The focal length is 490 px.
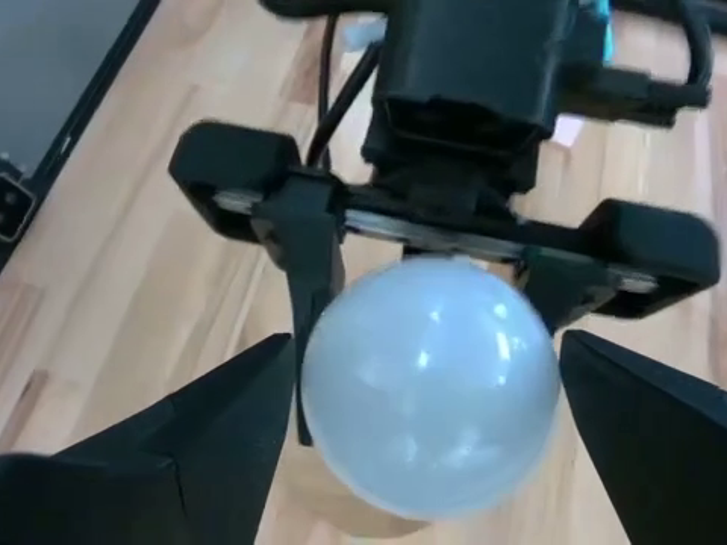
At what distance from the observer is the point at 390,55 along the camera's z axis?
0.14 m

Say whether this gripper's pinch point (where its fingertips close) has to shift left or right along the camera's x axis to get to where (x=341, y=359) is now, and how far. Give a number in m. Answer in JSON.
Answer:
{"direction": "left", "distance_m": 0.022}

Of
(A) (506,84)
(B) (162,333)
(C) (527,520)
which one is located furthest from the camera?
(B) (162,333)

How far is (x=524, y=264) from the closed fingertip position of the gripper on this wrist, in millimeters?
77

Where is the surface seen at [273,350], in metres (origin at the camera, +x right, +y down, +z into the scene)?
(-0.017, 0.015, 0.096)

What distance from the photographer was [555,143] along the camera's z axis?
19.11 inches

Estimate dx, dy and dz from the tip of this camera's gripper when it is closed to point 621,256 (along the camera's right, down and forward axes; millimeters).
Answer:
(67, -24, 48)

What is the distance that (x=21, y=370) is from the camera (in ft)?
1.28

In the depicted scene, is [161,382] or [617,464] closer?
[617,464]

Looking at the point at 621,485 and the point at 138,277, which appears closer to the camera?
the point at 621,485

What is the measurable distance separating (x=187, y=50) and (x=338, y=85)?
158 mm

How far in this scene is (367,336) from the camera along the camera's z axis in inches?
4.08

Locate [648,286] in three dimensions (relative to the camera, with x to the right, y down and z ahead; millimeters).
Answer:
(102, 5, 170)

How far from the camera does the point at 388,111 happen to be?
0.491ft

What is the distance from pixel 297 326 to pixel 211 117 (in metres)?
0.37

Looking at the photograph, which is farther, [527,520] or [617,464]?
[527,520]

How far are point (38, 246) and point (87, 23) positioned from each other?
0.28 m

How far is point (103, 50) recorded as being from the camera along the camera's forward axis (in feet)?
1.77

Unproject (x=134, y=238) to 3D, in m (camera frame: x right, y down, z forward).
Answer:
(-0.194, -0.029, 0.433)

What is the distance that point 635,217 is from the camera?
159mm

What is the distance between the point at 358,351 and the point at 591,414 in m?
0.05

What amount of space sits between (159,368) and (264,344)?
0.33 meters

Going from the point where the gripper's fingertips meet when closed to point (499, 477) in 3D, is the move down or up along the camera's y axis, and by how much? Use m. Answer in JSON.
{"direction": "down", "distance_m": 0.024}

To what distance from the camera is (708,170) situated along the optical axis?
0.48m

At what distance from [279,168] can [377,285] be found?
77 millimetres

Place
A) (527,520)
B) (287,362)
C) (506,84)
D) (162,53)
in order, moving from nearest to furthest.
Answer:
(287,362), (506,84), (527,520), (162,53)

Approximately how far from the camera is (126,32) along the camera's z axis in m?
0.52
